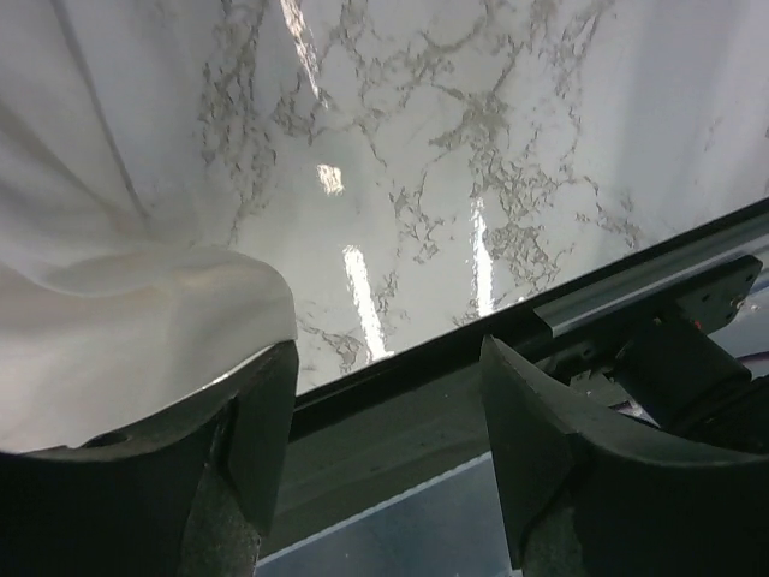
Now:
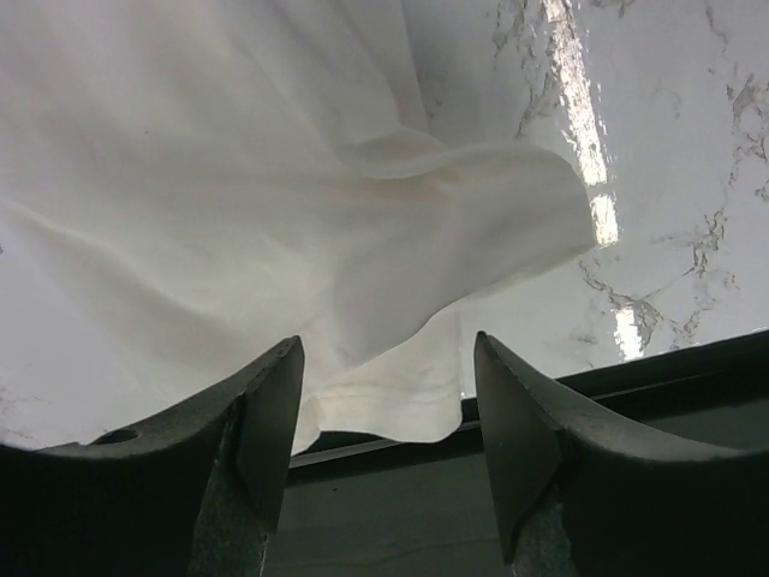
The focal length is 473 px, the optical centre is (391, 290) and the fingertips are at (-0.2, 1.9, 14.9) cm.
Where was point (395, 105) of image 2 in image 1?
[108, 218]
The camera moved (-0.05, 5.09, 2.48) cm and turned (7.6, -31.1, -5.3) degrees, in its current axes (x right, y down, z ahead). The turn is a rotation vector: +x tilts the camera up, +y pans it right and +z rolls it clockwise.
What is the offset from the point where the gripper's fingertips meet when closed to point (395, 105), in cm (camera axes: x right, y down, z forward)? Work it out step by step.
Match in image 1: (108, 218)
Lens distortion: small
Corrected for the turn = (108, 218) rotated by (-7.6, 31.1, 5.3) degrees = (398, 277)
Disparity in y = 277 - 105 = 172 px
Pixels from centre = 277 - 290 = -13 px
Depth = (focal length * move down - pixels from centre * move ahead) / disparity = (473 * 5.09 - (-13) * 2.48) / 172 = (2407.57 - (-32.24)) / 172 = 2439.81 / 172 = 14.2 cm
Right of the camera = (x - centre x) * depth / focal length = (395 - 391) * 14.2 / 473 = 0.1 cm
Down from the camera = (y - centre y) * depth / focal length = (105 - 290) * 14.2 / 473 = -5.6 cm
From the fingertips = (right, down, depth) - fingertips = (0.1, -5.6, 14.2) - (-0.2, 1.9, 14.9) = (0.3, -7.5, -0.7) cm
Between the fingers? no
